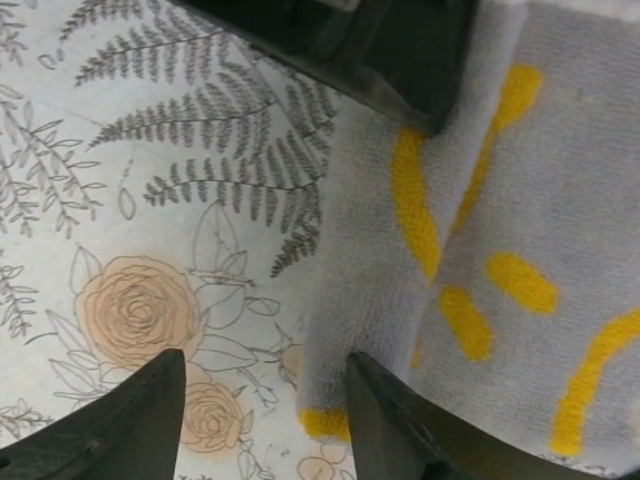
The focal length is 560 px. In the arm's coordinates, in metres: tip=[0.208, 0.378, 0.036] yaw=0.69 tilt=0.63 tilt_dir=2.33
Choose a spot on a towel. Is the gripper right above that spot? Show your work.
Towel: pixel (565, 246)
Going straight down, the gripper lands at: (270, 323)
Error right in the image: about 0.082 m
Error up in the image: about 0.028 m
Image right, in the arm's axes = (cos(yaw), sin(yaw)) = (cos(0.69), sin(0.69)) = (0.771, 0.637)
Image up, in the arm's axes = (-sin(yaw), cos(yaw)) = (-0.637, 0.771)
Move = error right * image right + error up * image up = 0.082 * (0.771, 0.637) + 0.028 * (-0.637, 0.771) = (0.045, 0.074) m
Target = tip + move = (0.208, 0.378) + (0.045, 0.074) = (0.253, 0.452) m
Distance to move = sqrt(0.045^2 + 0.074^2) = 0.087 m
Lined up (within 0.02 m)? 0.087 >= 0.02, so no
